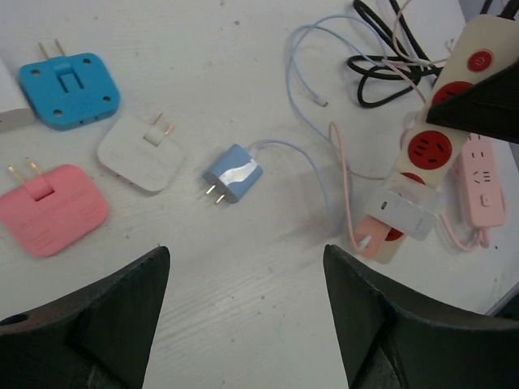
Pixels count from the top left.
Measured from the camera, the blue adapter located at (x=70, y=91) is 10.2 in away.
